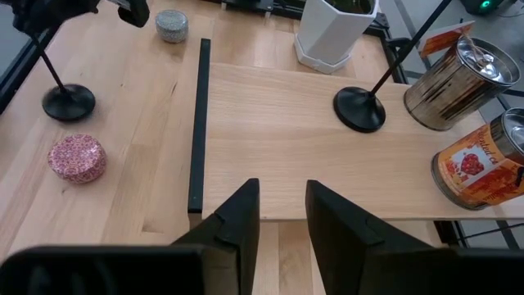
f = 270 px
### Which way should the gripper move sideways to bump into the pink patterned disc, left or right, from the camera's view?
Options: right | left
left

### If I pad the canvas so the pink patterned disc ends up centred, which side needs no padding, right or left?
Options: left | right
right

